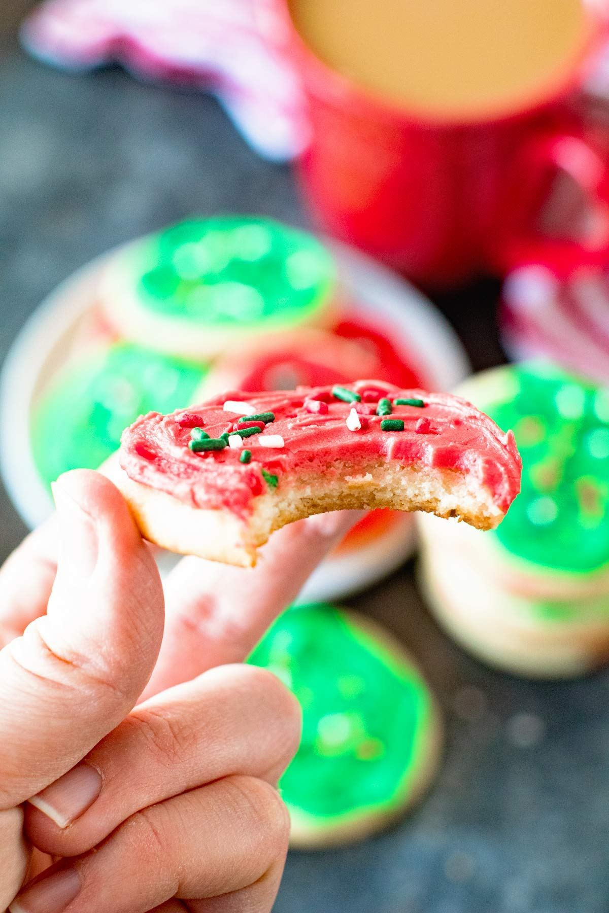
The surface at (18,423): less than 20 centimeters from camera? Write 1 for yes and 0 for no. 0
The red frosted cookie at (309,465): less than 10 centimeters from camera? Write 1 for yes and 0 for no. 0
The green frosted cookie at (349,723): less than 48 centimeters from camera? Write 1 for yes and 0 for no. 1
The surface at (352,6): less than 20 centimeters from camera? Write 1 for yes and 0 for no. 0
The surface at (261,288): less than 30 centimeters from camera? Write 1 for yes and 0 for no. 0
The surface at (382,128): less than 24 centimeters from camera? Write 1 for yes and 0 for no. 0
